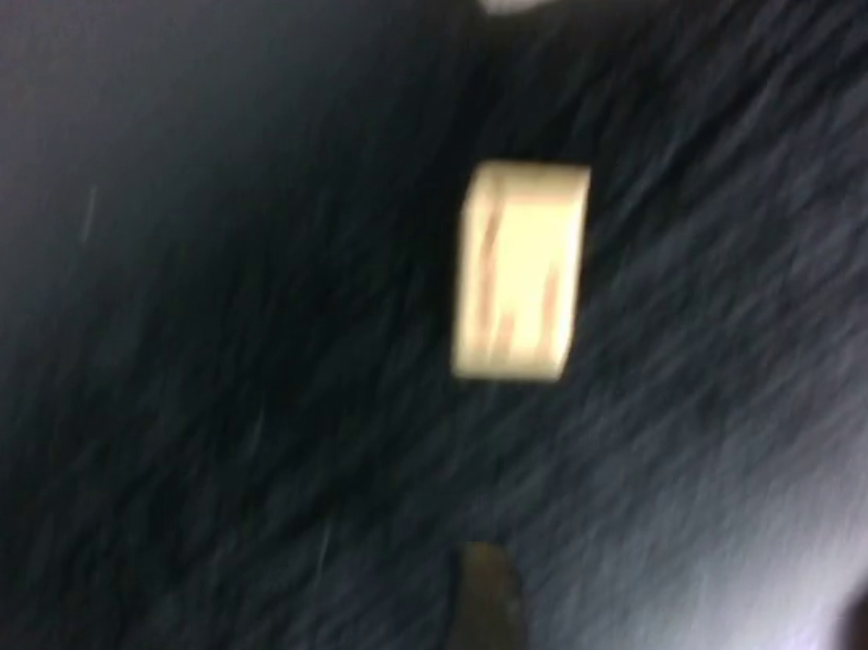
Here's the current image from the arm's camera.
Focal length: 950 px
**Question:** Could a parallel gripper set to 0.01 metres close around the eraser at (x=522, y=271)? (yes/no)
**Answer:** no

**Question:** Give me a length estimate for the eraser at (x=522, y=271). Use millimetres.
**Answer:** It's about 44 millimetres long.

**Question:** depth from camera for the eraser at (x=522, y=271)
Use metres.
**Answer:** 0.189 metres from the camera.

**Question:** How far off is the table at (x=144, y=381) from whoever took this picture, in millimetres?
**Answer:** Maybe 203 millimetres.

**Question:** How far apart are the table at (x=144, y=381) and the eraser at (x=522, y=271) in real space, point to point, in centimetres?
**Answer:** Around 8.2 centimetres.

